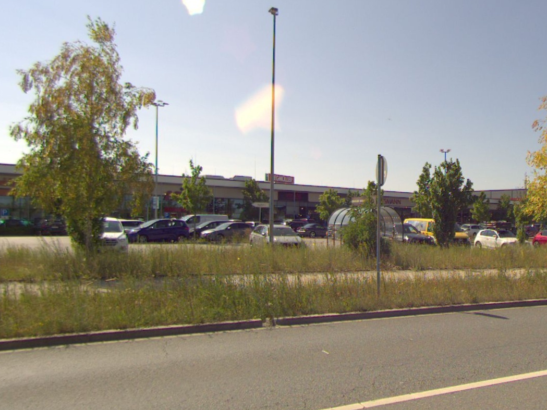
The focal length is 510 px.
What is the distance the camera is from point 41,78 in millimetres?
14225

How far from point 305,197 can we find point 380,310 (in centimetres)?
6920

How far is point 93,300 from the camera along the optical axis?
8.10m

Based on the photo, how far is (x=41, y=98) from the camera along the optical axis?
46.8 feet

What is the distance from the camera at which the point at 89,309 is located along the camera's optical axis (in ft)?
25.9

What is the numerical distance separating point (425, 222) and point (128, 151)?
53.1 feet

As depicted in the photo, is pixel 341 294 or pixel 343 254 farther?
pixel 343 254

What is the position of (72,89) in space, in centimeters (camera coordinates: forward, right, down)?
(1422, -496, -278)

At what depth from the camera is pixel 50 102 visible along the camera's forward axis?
14.3 metres

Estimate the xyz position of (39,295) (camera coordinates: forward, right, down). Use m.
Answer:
(8.87, -3.61, 1.38)

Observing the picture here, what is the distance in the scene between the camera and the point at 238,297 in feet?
29.8

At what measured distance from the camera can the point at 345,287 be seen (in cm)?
1038

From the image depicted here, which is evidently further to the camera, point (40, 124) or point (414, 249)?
point (414, 249)

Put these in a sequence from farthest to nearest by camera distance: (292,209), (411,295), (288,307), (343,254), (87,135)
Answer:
1. (292,209)
2. (343,254)
3. (87,135)
4. (411,295)
5. (288,307)

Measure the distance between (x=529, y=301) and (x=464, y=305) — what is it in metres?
1.55

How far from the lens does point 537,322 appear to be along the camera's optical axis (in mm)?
7400

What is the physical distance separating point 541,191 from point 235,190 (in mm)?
52851

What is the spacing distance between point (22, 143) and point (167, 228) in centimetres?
2132

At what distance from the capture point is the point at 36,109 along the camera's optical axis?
14.4 meters

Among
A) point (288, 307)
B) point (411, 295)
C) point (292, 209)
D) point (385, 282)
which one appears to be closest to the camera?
point (288, 307)

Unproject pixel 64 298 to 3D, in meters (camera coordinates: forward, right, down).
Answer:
(8.12, -2.97, 1.32)

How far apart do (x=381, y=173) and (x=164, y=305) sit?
15.5ft

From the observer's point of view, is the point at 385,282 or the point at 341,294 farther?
the point at 385,282
